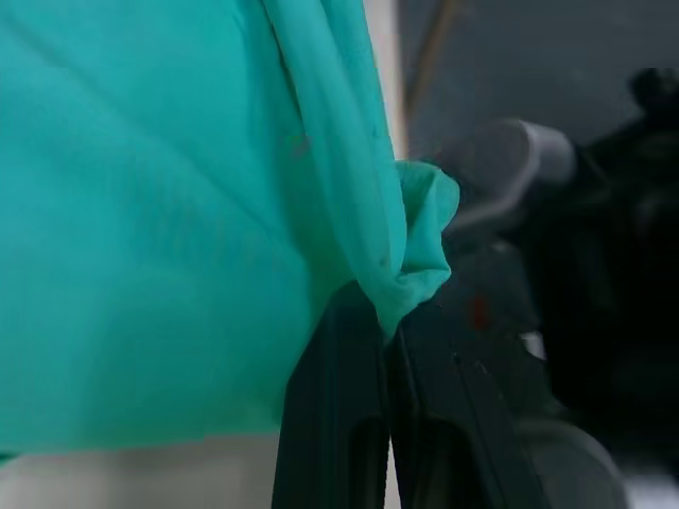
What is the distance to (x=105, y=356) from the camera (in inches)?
3.56

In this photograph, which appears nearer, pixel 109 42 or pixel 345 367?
pixel 345 367

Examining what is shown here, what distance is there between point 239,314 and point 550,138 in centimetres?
33.4

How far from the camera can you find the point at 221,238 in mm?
99

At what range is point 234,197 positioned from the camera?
0.102 m

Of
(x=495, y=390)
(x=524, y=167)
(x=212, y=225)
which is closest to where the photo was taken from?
(x=495, y=390)

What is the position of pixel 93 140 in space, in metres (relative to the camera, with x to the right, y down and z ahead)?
(-0.060, -0.028, 0.101)

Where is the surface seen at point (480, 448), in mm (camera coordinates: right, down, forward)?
(19, 26, 56)

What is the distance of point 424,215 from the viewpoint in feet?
0.267

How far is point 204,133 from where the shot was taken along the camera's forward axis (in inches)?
4.21

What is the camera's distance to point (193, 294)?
95 mm

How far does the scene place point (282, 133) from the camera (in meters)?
0.105

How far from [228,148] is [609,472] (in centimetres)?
28.9

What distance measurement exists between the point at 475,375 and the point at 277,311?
0.151ft

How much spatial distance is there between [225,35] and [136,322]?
7.9cm

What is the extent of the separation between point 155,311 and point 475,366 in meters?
0.069

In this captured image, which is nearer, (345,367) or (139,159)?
(345,367)

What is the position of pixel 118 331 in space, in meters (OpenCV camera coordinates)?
(-0.049, 0.017, 0.091)

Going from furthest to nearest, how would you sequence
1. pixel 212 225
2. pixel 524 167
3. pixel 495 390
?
pixel 524 167 > pixel 212 225 > pixel 495 390

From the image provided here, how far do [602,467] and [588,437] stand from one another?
0.064ft

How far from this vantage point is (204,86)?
0.365 feet

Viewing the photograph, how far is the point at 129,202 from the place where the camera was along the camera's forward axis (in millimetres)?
98

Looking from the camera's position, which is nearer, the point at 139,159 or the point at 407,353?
the point at 407,353
